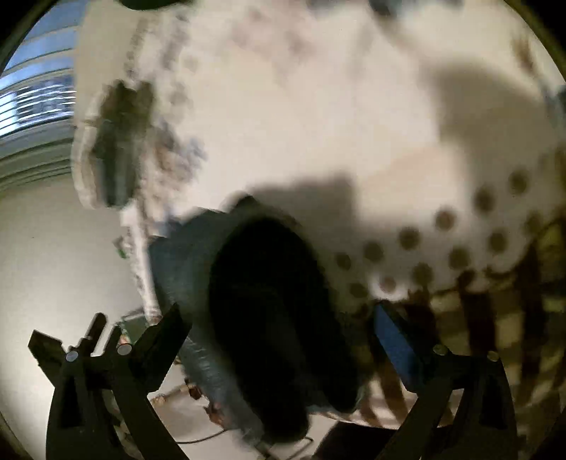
Q: How much farther away does point (190, 132) sit than point (239, 59)? Answer in a sentence.
A: The camera's distance to point (190, 132) is greater than its distance to point (239, 59) by 7.6 centimetres.
Q: Which is closer to the camera if you compare point (442, 289) and point (388, 403)? Answer in a sentence.
A: Of the two, point (442, 289) and point (388, 403), the one nearest the camera is point (442, 289).
Q: From this vantage point, how far off is point (349, 228)? Answer in a sentence.
A: The camera depth at point (349, 228) is 12.2 centimetres.
Q: Give me the range from the camera to point (167, 119). Answer in a sentence.
A: The distance from the camera to point (167, 119) comes out to 28.3 centimetres.
